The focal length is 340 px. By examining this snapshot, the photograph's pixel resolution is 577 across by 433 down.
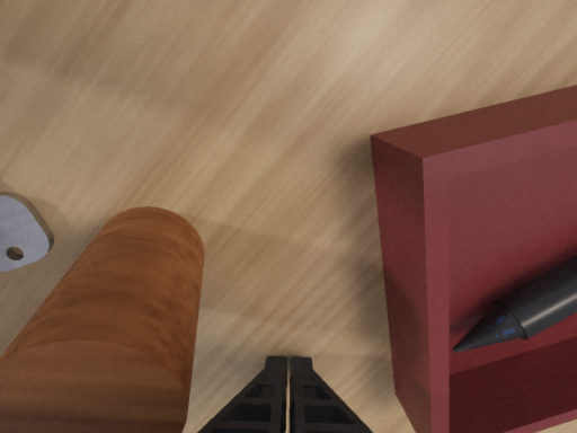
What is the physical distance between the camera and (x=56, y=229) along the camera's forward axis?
0.296 ft

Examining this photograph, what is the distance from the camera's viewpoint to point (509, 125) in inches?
3.04

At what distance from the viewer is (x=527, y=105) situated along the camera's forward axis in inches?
3.53

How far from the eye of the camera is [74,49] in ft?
0.248

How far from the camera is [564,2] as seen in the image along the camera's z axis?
0.090 metres

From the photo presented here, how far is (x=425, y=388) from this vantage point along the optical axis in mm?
102

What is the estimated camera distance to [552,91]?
0.097 m

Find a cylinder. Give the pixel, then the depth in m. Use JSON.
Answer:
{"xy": [112, 335], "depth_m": 0.049}
